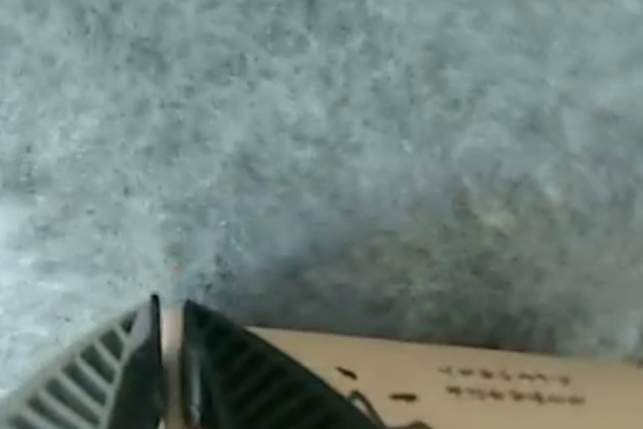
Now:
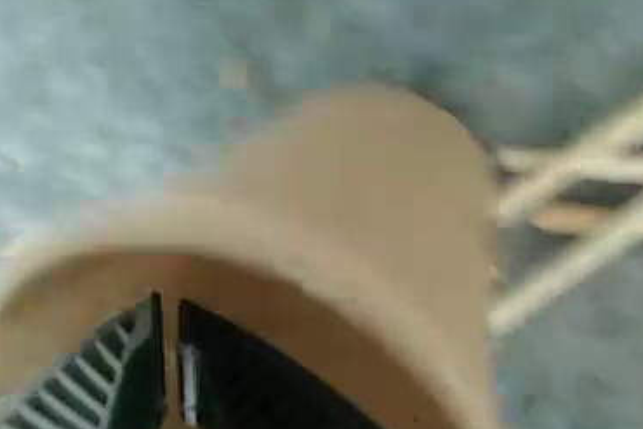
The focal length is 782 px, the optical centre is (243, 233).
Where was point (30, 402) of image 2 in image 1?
on the gripper
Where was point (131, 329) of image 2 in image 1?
on the gripper
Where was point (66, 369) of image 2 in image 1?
on the gripper
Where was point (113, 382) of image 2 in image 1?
on the gripper
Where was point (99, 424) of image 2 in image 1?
on the gripper
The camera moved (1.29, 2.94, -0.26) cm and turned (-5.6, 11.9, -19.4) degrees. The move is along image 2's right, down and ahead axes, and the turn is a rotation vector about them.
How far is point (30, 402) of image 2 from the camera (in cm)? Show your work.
Same point in image 1: it moves with the camera, so can't triangulate
Depth by eye ~ 10.4 cm
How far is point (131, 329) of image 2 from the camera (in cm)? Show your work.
Same point in image 1: it moves with the camera, so can't triangulate
Depth by eye ~ 12.5 cm
